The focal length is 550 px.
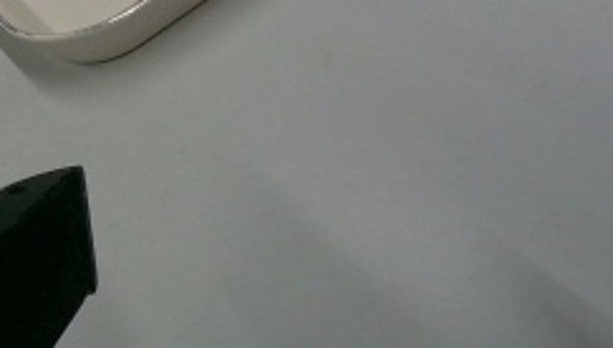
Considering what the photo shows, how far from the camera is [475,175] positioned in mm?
136

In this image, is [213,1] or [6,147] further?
[213,1]

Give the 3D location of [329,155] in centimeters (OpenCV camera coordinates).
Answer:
(0.6, -0.5, 14.6)

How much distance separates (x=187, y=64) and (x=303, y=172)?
0.058 meters

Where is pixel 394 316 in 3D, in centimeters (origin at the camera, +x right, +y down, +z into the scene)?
(1.9, 3.1, 12.0)

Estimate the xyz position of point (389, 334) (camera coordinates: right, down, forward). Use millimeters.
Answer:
(18, 34, 118)

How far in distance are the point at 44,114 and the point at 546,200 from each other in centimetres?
14.6

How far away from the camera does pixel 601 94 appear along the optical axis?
14.4 centimetres

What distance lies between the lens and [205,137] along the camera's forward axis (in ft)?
0.509

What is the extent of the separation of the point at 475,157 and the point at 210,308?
7.4 centimetres

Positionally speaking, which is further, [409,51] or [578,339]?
[409,51]

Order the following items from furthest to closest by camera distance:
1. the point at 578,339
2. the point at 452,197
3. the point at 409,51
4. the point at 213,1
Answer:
1. the point at 213,1
2. the point at 409,51
3. the point at 452,197
4. the point at 578,339

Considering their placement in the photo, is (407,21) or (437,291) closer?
(437,291)

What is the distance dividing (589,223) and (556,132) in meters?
0.026

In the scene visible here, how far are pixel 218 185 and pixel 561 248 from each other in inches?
3.32

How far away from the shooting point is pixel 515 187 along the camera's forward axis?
13.3 cm

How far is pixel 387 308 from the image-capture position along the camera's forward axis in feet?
0.398

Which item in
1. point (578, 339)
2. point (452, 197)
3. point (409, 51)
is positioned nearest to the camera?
point (578, 339)

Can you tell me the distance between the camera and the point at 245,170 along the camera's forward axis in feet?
0.482

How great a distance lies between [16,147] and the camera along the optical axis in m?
0.164

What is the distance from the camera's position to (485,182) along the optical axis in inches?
5.30

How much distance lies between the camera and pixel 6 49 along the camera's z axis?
190 mm

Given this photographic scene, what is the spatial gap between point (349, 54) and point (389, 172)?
44 millimetres
